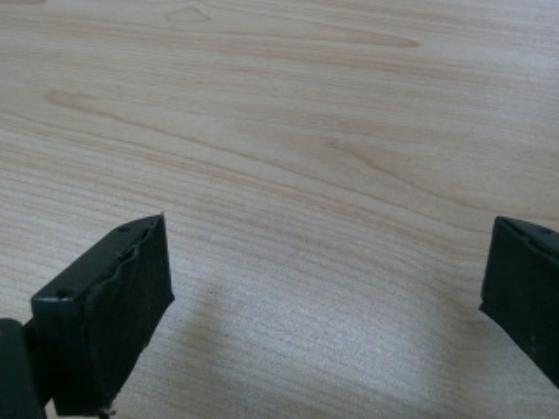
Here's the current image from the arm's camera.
How far is the spot at pixel (121, 219) from me, looking through this camera? Reply in plain English. It's 12.8 cm away.
How far does the spot at pixel (341, 353) lie from the point of view of this shot? Reply in plain English. Its depth is about 10.4 cm.
Next, the distance between the spot at pixel (341, 353) and the spot at pixel (517, 191). Reply in plain English. About 7.9 cm, straight-line.
Does the camera see the spot at pixel (268, 65) at a greater distance than the spot at pixel (477, 264)? (Y/N) Y
Estimate depth: the spot at pixel (517, 191). Reply in plain English. Around 12.2 cm.
Report the point-to-point distance between the spot at pixel (121, 219) and the spot at pixel (187, 315). Reply in plain English. About 4.1 cm, straight-line.
